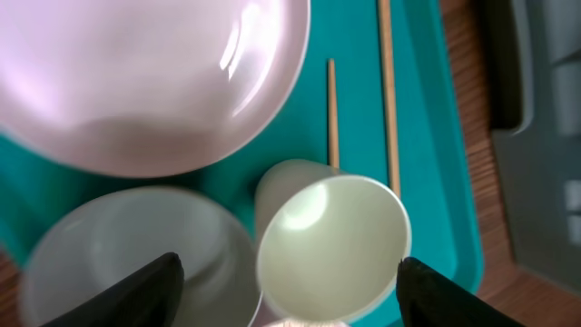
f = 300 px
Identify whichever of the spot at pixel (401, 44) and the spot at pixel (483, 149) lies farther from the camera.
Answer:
spot at pixel (483, 149)
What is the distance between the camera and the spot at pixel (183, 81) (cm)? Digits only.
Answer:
18.1
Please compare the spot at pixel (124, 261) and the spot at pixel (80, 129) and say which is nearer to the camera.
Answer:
spot at pixel (80, 129)
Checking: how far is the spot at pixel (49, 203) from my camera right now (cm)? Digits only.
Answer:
18.2
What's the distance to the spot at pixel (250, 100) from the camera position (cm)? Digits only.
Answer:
19.2
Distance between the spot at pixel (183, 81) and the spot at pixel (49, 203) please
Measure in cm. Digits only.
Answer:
11.3
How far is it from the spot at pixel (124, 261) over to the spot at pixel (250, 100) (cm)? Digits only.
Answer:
13.6
